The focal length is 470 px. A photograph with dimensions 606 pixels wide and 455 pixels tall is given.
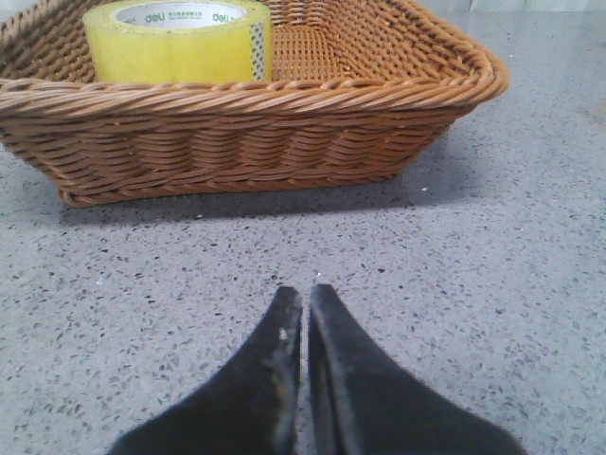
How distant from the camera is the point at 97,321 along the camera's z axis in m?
0.169

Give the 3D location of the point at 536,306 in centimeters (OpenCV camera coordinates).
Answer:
(9.0, 3.8, 18.1)

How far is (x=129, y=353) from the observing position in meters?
0.159

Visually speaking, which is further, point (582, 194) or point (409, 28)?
point (409, 28)

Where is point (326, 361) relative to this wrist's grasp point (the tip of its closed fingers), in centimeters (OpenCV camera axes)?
(0.4, -0.7, -3.5)

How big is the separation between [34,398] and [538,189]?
24.3cm

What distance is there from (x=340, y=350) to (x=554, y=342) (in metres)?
0.123

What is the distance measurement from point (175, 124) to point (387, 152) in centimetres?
9.8

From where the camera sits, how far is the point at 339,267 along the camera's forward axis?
195 millimetres

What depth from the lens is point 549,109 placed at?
33.9cm

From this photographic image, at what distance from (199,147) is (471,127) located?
195 millimetres

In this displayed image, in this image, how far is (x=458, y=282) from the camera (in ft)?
0.625

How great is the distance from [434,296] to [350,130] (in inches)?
2.97

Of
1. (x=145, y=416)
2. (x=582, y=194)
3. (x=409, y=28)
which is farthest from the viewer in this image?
(x=409, y=28)

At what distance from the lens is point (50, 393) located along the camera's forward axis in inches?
5.75

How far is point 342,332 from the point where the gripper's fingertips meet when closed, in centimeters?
3.2

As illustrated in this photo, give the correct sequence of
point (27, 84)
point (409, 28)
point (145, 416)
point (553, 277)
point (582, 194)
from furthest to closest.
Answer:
point (409, 28) > point (582, 194) > point (553, 277) > point (27, 84) > point (145, 416)

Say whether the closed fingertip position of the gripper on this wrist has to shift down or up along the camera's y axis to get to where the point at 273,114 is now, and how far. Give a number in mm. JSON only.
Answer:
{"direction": "up", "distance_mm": 69}

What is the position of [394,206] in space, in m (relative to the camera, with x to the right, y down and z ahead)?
(0.045, -0.001, 0.233)

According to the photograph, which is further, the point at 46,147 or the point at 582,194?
the point at 582,194

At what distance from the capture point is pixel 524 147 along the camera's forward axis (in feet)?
0.947

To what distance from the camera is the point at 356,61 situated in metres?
0.354

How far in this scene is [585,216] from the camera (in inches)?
9.09

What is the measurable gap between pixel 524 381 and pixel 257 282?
0.100m

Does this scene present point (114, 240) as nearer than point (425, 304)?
No

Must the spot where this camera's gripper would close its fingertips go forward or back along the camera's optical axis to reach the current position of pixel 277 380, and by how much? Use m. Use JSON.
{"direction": "back", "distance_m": 0.047}

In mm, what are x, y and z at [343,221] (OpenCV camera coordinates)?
(19, 6, 221)
